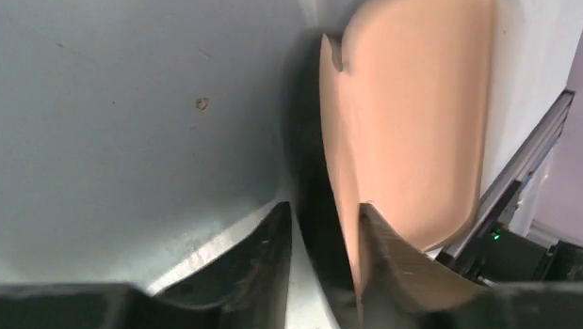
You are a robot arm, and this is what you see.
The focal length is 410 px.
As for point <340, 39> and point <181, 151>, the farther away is point <340, 39>.
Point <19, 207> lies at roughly 9 cm from the camera.
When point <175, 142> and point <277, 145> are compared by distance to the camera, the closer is point <175, 142>.
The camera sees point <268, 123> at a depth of 14 cm.
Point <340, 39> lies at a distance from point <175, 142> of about 7 cm.
